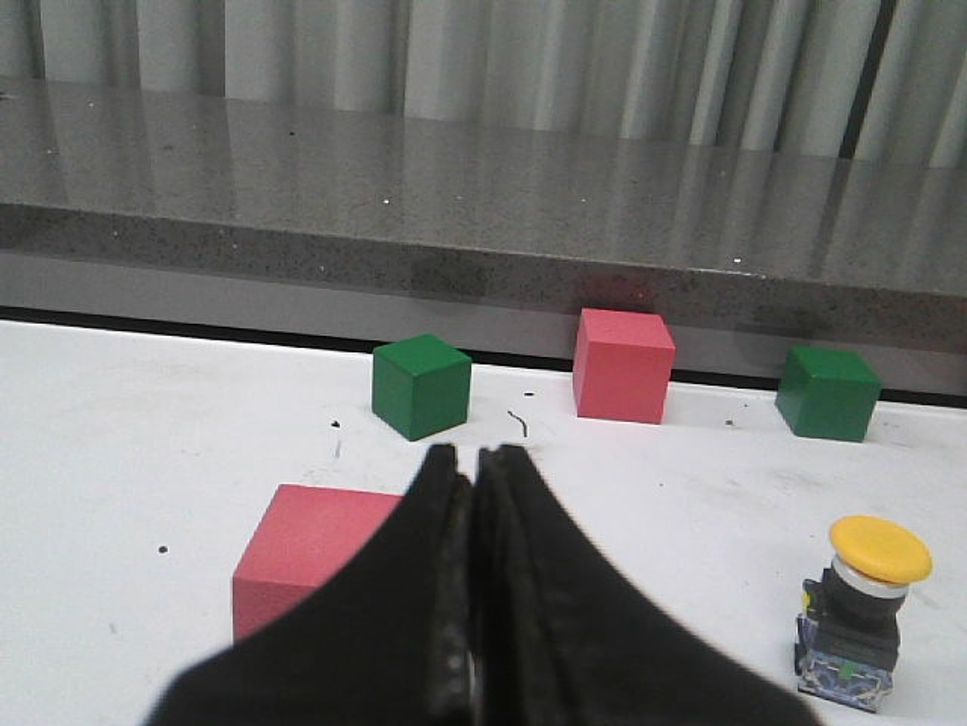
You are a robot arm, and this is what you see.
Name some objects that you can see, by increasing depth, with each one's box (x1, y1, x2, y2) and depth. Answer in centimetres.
red block: [233, 484, 400, 640]; 30.0 cm
bottle with yellow cap: [795, 516, 932, 712]; 31.2 cm
green block: [372, 334, 471, 440]; 46.6 cm
red block: [573, 309, 675, 424]; 50.8 cm
green block: [777, 346, 881, 442]; 51.5 cm

